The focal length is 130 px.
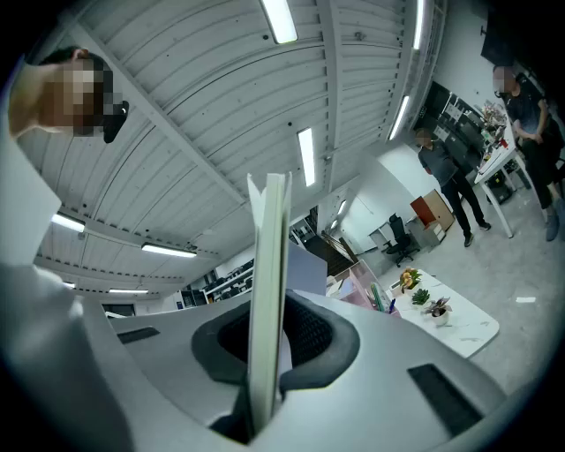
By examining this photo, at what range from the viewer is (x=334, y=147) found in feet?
7.626

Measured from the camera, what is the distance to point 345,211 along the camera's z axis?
5.637m

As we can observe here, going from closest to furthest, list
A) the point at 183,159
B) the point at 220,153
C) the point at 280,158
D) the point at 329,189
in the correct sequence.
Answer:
the point at 183,159
the point at 220,153
the point at 280,158
the point at 329,189

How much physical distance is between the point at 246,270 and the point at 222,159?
2.816 metres

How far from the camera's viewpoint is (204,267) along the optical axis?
4420mm

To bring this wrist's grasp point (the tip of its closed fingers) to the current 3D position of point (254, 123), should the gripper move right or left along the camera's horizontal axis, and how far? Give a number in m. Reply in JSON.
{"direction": "left", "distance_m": 0.336}

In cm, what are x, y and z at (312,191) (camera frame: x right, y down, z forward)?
(91.9, -96.3, 375.3)

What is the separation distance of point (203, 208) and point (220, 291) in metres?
2.819

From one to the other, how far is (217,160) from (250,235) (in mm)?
2757

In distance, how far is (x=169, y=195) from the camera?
66.60 inches

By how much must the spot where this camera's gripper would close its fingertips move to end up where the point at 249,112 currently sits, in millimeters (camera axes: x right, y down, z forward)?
(-382, -1457, 1258)

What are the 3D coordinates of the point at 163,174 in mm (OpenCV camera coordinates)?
(-1571, -673, 1395)

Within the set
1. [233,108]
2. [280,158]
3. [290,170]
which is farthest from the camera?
[290,170]

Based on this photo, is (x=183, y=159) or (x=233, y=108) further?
(x=183, y=159)

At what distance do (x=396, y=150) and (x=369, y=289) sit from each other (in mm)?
4284

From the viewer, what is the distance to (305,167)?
2084 millimetres

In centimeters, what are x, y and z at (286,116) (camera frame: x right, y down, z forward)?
(8.8, -154.8, 161.9)

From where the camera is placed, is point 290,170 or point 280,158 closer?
point 280,158

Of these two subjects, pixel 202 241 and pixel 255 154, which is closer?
pixel 255 154

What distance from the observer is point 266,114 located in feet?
4.830

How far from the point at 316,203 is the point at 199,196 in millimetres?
3135

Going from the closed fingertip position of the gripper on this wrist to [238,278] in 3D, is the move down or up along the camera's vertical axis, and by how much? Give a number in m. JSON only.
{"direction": "down", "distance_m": 1.486}

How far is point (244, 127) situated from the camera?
59.42 inches

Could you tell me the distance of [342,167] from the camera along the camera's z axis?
132.91 inches

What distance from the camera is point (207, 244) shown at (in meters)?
3.326

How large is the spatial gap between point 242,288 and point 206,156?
3.288 m

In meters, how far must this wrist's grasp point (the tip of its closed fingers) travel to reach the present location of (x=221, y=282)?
4.296
